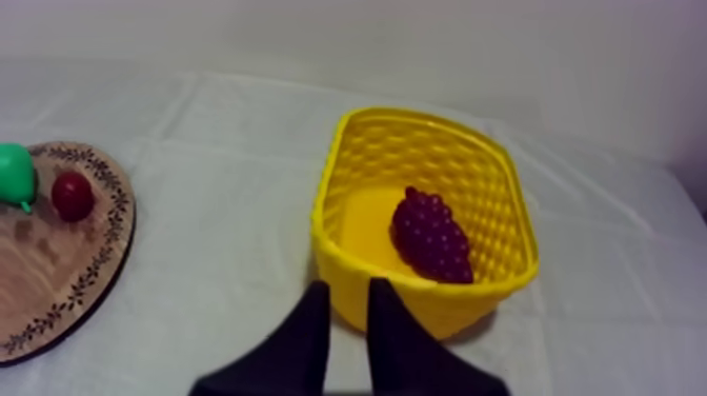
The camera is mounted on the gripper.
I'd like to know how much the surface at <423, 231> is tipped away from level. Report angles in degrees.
40
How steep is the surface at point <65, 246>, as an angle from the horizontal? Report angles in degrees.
4
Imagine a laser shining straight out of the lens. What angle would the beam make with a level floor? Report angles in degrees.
44
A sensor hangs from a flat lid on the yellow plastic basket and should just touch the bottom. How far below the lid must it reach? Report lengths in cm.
10.5
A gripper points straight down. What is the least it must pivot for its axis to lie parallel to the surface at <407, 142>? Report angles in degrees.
3
